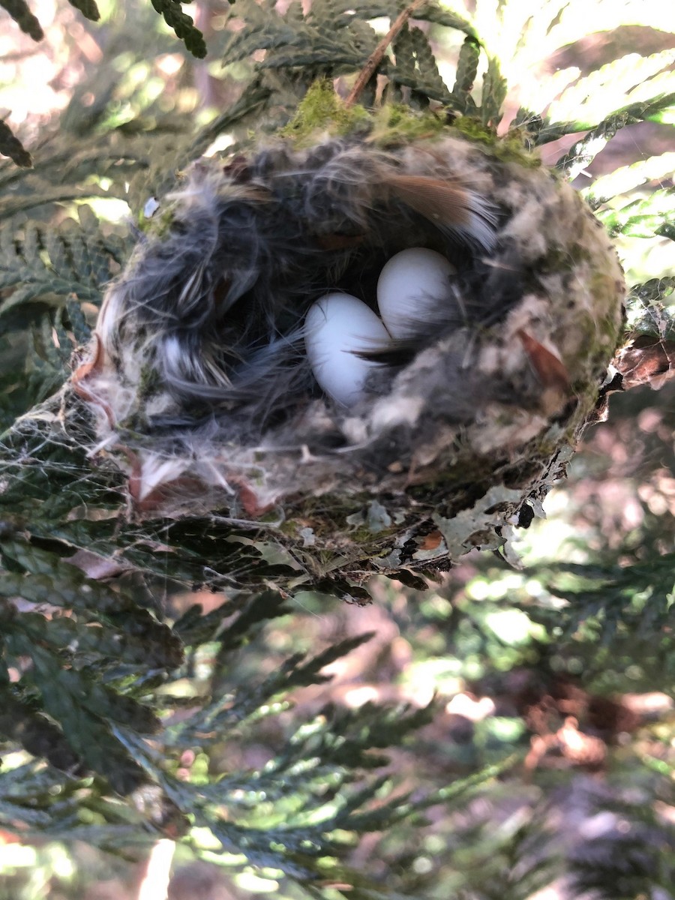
What is the distance between the camera and the feather seen at x=446, y=206?
Answer:
roughly 3.5 inches
depth of the white egg seen at x=342, y=343
Answer:
roughly 3.8 inches
Between point x=83, y=242 and the feather seen at x=446, y=206, what's the distance?
Answer:
roughly 1.9 inches
Depth estimate for point x=188, y=294, please.
Answer:
roughly 3.7 inches
distance from camera to point x=154, y=490?
Answer:
roughly 3.2 inches
Is point x=83, y=242 less than 2.7 inches away from where the picture was taken? (yes/no)
Answer:
no
Work out how far point x=229, y=262 is from the camera's viewpoint.
Answer:
roughly 3.8 inches
